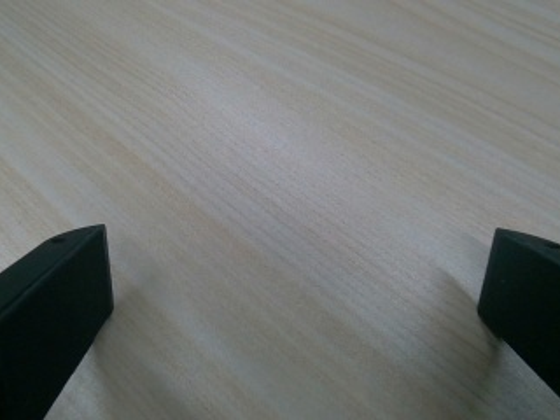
(1) i need the depth for the surface at (210, 343)
Options: 4.2cm | 8.9cm | 6.1cm
Solution: 8.9cm
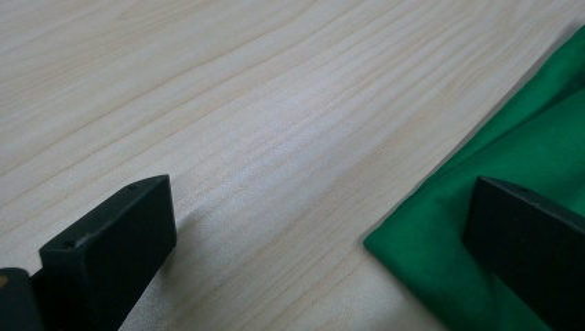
(2) i need the depth for the surface at (225, 43)
Options: 8.0cm | 13.9cm
Solution: 13.9cm
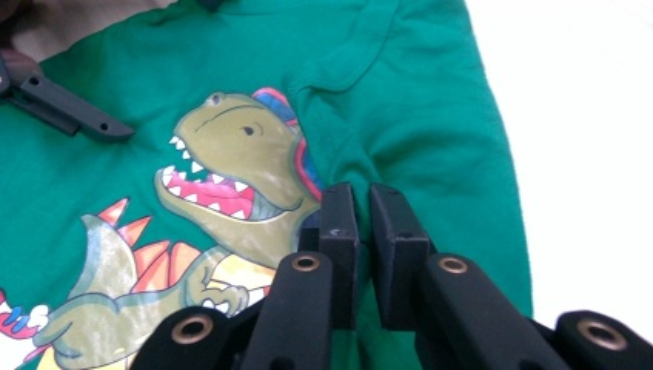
(3) i need the depth for the surface at (578, 119)
Options: 17.2cm | 3.7cm | 8.0cm | 1.7cm
Solution: 17.2cm
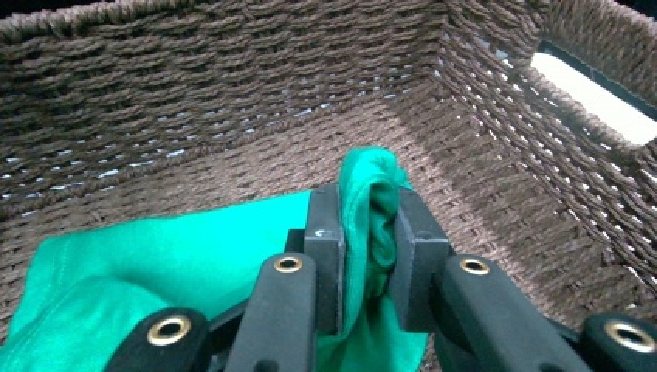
(4) i need the depth for the surface at (301, 58)
Options: 12.7cm | 24.0cm
Solution: 24.0cm
